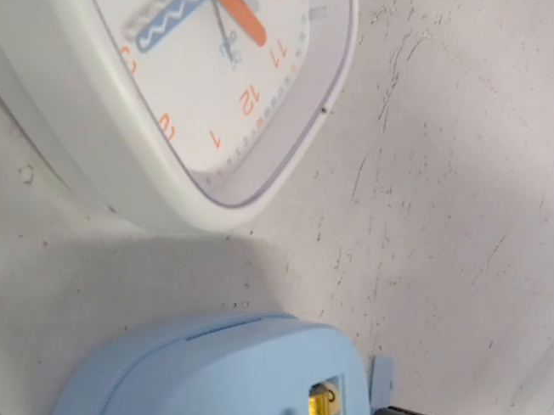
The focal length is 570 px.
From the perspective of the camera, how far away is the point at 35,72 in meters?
0.10

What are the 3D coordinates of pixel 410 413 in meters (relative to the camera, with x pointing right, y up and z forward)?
(0.052, -0.078, 0.230)

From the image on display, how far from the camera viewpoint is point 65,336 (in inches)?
5.35

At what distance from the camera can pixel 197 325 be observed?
15.1 centimetres

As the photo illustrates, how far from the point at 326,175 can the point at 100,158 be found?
125 mm

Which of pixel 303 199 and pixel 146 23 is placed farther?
pixel 303 199

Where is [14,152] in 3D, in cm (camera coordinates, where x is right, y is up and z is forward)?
(-6.2, 1.2, 12.9)

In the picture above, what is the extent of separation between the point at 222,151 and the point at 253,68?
2.2 cm

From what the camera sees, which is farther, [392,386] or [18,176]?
[392,386]

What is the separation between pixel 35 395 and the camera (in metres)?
0.13

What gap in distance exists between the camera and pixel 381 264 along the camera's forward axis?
0.26 m

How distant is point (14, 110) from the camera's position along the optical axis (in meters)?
0.12

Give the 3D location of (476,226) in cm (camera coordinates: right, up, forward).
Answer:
(10.4, -1.2, 33.2)

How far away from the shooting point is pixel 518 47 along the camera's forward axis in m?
0.38

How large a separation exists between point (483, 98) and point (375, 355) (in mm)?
157

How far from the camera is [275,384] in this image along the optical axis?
13.8 centimetres

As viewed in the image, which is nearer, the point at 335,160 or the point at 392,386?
the point at 335,160

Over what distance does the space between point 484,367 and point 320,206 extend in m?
0.18

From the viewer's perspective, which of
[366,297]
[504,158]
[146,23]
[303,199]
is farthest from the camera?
[504,158]

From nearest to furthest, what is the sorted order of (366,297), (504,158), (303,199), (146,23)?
1. (146,23)
2. (303,199)
3. (366,297)
4. (504,158)

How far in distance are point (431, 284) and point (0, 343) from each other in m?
0.22

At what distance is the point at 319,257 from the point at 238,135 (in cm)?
8.5

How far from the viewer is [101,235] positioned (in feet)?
0.48
